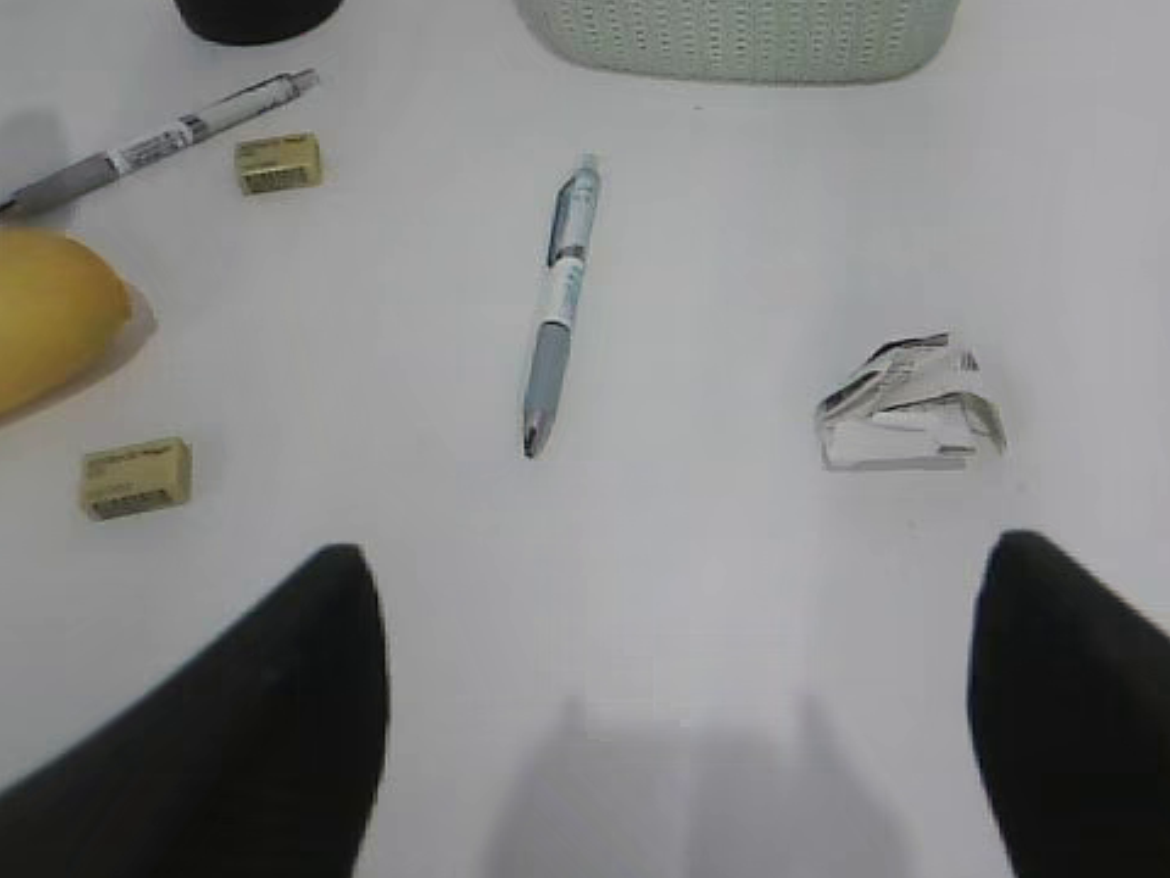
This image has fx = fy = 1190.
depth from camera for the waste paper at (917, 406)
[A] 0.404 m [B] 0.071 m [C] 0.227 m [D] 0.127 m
A
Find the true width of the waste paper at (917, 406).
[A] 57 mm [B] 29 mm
A
